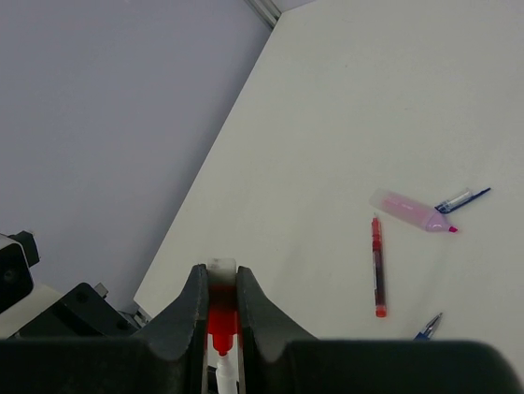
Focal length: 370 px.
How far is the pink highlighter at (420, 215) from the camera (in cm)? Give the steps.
Real span ≈ 10.1 cm
Opposite edges: (373, 196), (457, 230)
Apparent span = √((457 - 373)² + (230 - 196)²) = 91 px
Depth = focal length × real span / apparent span = 370 × 10.1 / 91 = 41.1 cm
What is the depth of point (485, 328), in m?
0.31
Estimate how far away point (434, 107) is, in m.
0.43
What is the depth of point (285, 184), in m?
0.56
